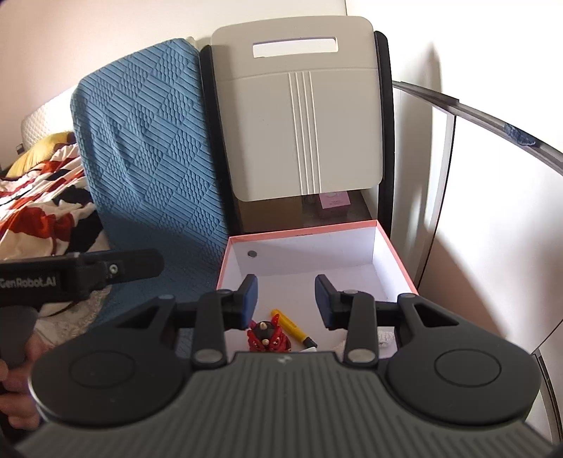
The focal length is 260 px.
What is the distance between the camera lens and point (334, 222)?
1373 millimetres

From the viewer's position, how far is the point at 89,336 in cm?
5.2

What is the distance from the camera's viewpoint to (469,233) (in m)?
0.397

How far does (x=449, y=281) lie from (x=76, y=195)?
0.996 m

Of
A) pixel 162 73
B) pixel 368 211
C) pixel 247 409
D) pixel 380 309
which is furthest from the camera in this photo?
pixel 368 211

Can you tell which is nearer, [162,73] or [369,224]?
[162,73]

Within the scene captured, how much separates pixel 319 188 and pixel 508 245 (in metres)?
0.361

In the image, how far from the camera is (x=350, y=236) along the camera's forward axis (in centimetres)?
52.7

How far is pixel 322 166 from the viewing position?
482mm

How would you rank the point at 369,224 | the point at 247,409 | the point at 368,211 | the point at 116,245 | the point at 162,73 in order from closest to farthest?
1. the point at 247,409
2. the point at 162,73
3. the point at 369,224
4. the point at 116,245
5. the point at 368,211

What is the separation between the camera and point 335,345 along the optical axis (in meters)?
0.408

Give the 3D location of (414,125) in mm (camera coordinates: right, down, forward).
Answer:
(313, -227, 553)

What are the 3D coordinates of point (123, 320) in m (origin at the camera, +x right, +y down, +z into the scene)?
(-0.052, 0.033, 0.068)

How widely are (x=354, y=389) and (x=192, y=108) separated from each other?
0.482 meters

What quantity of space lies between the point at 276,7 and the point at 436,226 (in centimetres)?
129.5

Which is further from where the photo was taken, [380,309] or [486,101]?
[486,101]

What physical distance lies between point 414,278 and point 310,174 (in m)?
0.415

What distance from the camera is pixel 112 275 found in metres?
0.117

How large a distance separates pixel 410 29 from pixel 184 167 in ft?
2.108

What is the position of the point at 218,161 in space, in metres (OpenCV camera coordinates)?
(-0.124, -0.106, 0.464)

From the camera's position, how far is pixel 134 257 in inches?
5.27

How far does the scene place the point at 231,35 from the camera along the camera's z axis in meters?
0.370

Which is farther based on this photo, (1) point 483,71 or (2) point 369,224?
(2) point 369,224
